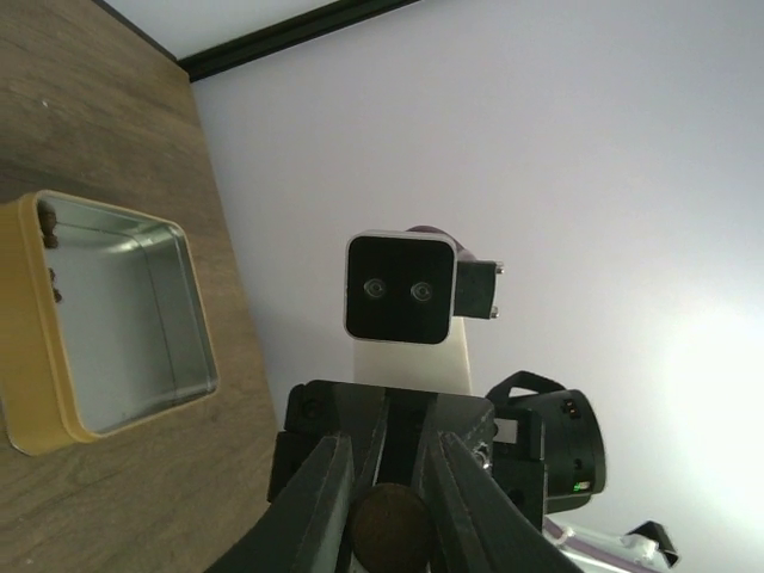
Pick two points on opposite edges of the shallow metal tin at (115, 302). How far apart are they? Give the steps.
Actual size ≈ 20.0 cm
Edges: (92, 202), (143, 421)
Size in pixels = √((143 - 92)² + (421 - 202)²) = 225 px
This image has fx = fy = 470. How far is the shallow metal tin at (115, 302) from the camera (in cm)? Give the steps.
Distance from the camera = focal length · actual size / size in pixels = 470 · 20.0 / 225 = 41.8 cm
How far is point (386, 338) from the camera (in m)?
0.187
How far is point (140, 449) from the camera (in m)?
0.428
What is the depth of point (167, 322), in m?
0.497
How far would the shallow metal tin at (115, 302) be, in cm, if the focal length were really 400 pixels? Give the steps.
Distance from the camera = focal length · actual size / size in pixels = 400 · 20.0 / 225 = 35.6 cm
